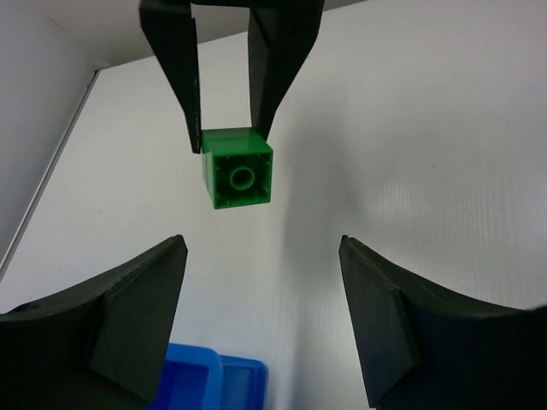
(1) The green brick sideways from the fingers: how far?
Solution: left by 13 mm
